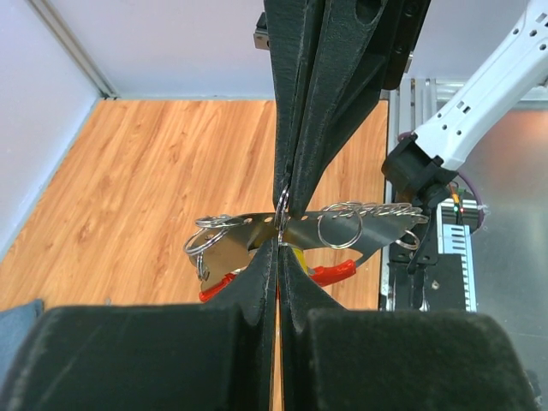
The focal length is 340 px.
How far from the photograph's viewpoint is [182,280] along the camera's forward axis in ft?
1.843

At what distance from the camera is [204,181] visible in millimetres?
662

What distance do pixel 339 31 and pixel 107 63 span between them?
88.7cm

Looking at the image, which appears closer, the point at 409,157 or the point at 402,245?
the point at 409,157

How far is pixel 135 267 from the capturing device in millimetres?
589

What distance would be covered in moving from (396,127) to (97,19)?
675 mm

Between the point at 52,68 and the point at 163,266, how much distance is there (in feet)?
1.787

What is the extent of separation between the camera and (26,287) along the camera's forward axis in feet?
1.986

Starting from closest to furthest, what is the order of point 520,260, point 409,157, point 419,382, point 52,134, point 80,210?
point 419,382, point 409,157, point 520,260, point 80,210, point 52,134

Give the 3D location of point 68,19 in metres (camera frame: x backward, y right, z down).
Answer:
(-0.727, -0.463, -0.416)

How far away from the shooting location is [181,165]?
693 mm

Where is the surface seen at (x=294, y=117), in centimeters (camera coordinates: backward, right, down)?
(-12.6, 0.6, -3.4)

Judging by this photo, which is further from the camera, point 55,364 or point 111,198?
point 111,198

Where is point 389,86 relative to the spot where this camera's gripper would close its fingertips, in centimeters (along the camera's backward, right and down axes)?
(-1.8, 5.6, -8.0)

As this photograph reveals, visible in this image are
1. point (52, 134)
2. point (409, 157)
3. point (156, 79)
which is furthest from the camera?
point (156, 79)

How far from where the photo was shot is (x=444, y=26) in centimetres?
61.0

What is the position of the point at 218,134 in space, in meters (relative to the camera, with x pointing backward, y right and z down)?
(-0.718, -0.130, -0.158)

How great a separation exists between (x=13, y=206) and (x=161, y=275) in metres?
0.383

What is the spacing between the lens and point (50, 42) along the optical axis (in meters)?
0.735

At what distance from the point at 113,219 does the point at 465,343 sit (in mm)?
707

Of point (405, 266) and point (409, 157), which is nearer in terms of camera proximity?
point (409, 157)

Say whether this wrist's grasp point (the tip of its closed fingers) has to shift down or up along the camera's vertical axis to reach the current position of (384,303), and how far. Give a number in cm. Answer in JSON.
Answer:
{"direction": "down", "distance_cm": 12.2}

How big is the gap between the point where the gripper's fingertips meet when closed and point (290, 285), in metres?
0.056

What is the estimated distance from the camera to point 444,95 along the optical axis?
0.678 meters

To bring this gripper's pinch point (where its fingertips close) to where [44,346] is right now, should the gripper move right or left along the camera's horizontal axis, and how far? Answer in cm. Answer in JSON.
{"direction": "left", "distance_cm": 2.2}

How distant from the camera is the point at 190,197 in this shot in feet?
2.120

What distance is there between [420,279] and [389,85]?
0.403 m
